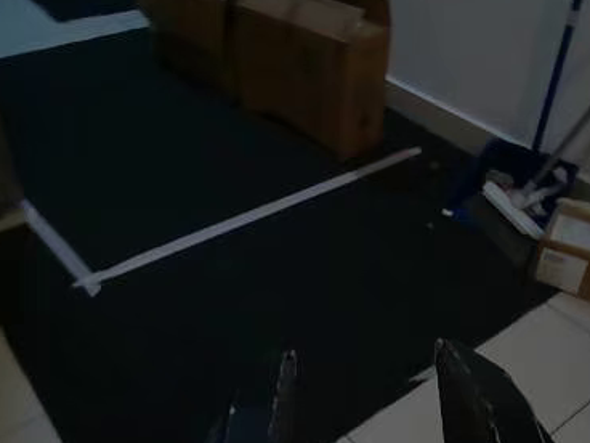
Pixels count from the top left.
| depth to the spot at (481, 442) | 8.0 cm. |
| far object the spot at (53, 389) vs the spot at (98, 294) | The spot at (98, 294). |
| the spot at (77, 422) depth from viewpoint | 101.5 cm. |
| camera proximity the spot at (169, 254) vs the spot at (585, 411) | The spot at (585, 411). |
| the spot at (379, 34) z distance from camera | 152.4 cm. |
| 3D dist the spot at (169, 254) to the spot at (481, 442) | 129.7 cm. |
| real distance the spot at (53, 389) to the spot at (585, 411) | 88.0 cm. |
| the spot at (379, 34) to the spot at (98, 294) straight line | 84.2 cm. |
